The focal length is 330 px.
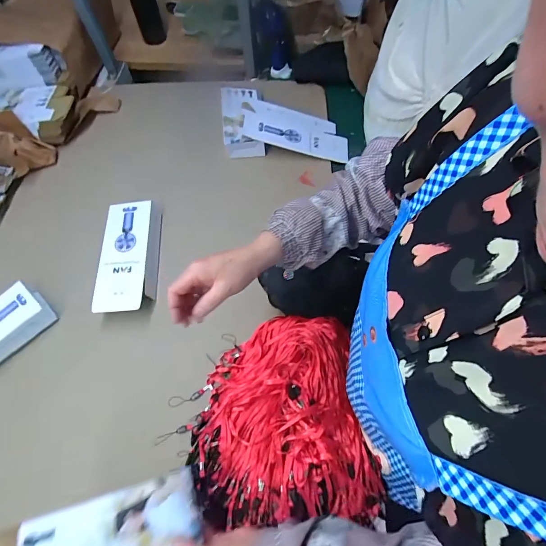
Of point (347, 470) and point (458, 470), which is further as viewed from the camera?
point (347, 470)

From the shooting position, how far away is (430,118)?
0.328 metres

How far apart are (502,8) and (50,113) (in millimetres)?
967

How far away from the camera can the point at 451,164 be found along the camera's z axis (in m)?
0.271

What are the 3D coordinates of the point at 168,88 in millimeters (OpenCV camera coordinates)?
(-315, -558, 1002)

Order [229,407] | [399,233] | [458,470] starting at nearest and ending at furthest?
[458,470] → [399,233] → [229,407]

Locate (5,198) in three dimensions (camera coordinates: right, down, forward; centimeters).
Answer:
(-65.4, -18.2, 81.0)

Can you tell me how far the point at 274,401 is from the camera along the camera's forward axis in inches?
22.04

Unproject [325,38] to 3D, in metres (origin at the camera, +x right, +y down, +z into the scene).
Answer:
(0.156, -0.704, 0.995)

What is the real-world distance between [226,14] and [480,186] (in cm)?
128.7

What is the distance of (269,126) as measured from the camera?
83.4cm

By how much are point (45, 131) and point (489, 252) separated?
1.015 m

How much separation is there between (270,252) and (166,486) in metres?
0.337

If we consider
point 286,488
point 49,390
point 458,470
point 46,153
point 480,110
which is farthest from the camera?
point 46,153

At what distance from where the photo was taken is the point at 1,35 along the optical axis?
2.953 feet

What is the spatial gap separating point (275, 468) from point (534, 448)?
1.309ft

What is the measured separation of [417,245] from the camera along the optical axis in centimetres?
29.2

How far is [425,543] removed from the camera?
31.2cm

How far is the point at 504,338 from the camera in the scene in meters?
0.199

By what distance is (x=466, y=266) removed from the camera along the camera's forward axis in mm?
237

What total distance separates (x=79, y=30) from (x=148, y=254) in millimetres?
685

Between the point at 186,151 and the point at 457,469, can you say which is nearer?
the point at 457,469

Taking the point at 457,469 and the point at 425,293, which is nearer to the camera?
the point at 457,469
